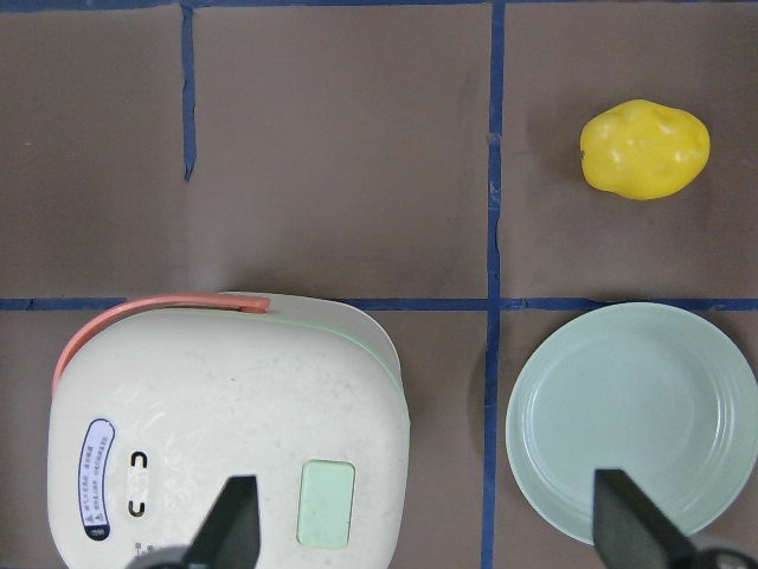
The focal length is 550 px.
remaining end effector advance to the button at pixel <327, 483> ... 4.2 inches
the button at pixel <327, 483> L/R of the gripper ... Left
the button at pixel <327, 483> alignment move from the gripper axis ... 1.5 inches left, 1.9 inches down
